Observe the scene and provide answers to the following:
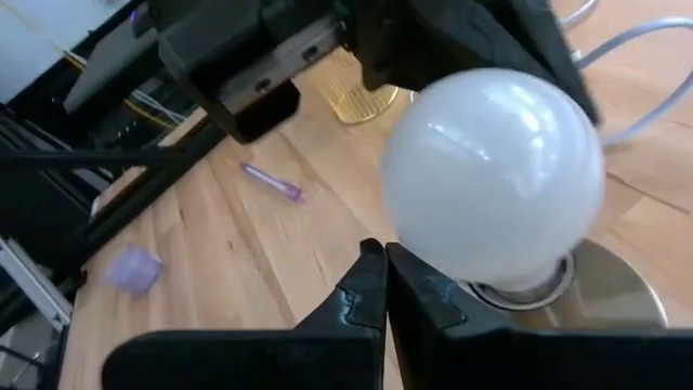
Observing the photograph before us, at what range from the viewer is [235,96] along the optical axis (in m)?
0.114

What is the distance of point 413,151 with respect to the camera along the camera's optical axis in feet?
0.315

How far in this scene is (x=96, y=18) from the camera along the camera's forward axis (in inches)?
82.61

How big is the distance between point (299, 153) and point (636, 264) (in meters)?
0.315

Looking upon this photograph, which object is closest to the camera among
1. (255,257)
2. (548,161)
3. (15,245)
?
(548,161)

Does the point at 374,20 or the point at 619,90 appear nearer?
the point at 374,20

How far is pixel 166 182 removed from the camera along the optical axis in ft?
1.715

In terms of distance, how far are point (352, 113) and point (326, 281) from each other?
0.196 m

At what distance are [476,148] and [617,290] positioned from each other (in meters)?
0.151

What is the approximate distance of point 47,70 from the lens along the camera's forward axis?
2205 millimetres

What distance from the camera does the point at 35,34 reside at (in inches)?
81.97

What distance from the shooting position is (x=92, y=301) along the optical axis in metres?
0.443

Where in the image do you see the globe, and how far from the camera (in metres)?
(493, 179), 0.087 metres

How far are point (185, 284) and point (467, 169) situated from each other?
357 millimetres

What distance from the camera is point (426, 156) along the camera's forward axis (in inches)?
3.68

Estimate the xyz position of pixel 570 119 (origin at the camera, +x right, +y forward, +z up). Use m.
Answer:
(0.055, 0.088, 0.020)

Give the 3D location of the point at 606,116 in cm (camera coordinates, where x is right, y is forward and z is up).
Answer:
(17.4, 23.8, 5.5)

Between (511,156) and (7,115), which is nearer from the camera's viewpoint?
(511,156)
